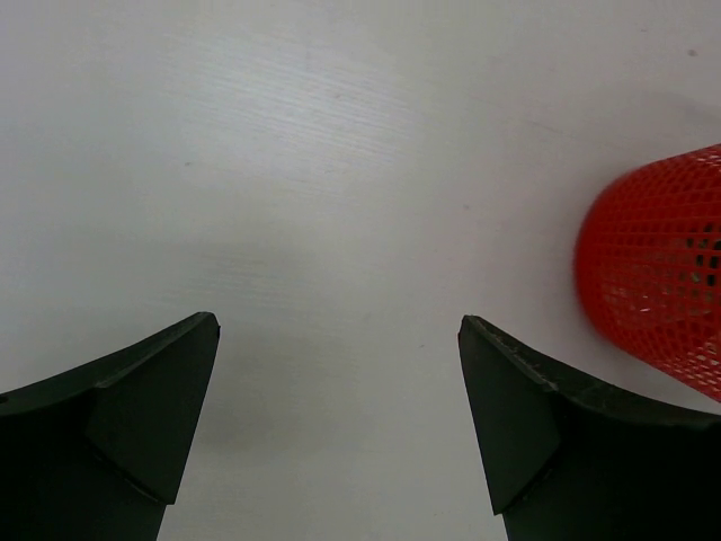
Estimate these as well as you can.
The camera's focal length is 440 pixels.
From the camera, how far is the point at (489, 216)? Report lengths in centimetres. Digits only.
35.8
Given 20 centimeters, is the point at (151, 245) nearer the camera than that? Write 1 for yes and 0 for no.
0
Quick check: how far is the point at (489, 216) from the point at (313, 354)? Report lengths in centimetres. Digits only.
17.8
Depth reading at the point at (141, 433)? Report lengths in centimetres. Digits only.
10.0
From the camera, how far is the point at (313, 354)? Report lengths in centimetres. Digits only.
34.0
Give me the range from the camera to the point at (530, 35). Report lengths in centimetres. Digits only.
34.3
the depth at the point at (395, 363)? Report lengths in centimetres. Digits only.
35.7
